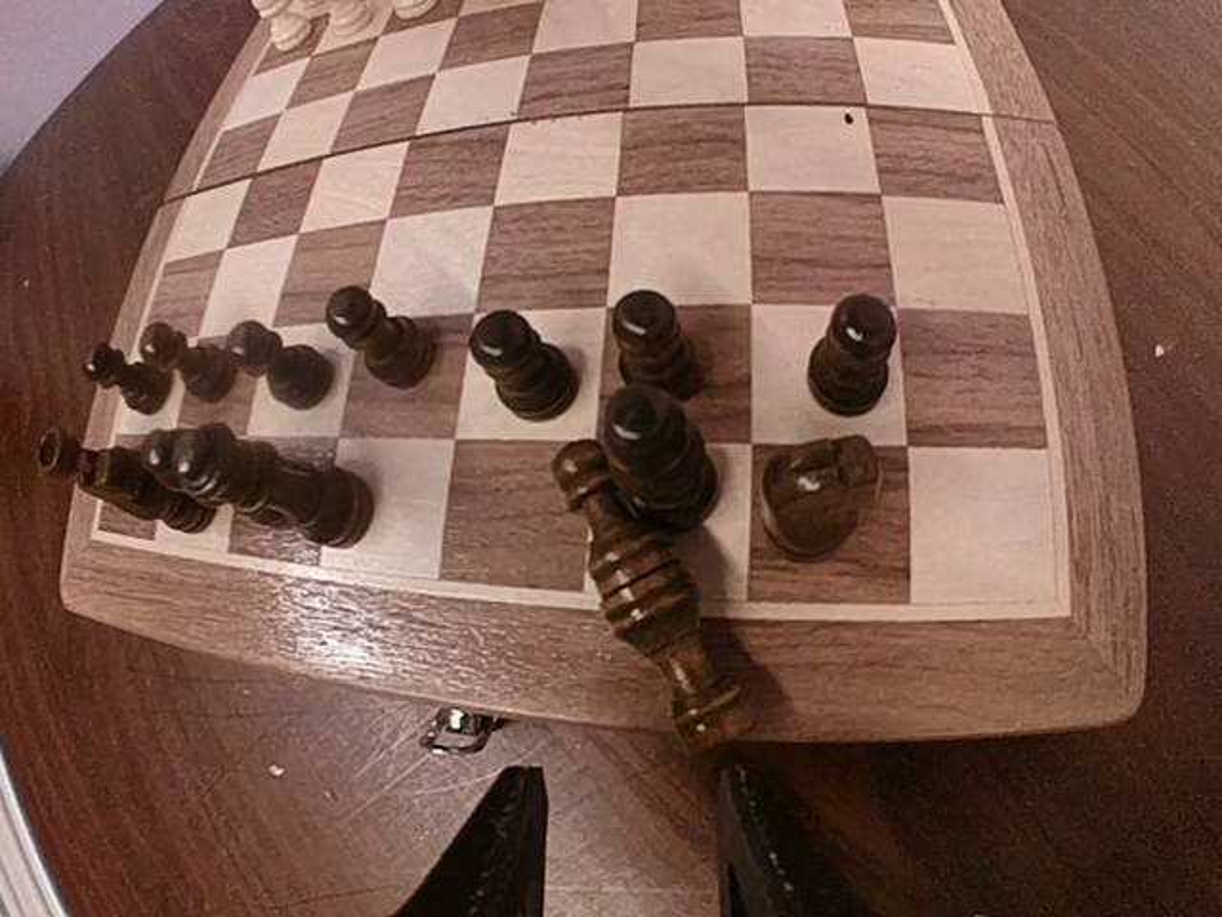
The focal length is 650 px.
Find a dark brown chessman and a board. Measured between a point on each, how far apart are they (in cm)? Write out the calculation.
Dark brown chessman: pixel (652, 600), depth: about 10.2 cm
Board: pixel (757, 161), depth: about 13.9 cm
Difference across the image: about 9.6 cm
Depth difference = 13.9 - 10.2 = 3.7 cm
Total distance = sqrt(difference across the image^2 + depth difference^2) = sqrt(9.6^2 + 3.7^2) = 10.3 cm
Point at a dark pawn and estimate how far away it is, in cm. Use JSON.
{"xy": [846, 371], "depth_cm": 10.6}
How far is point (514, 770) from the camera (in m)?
0.09
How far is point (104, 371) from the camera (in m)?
0.14
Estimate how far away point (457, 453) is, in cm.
13.3
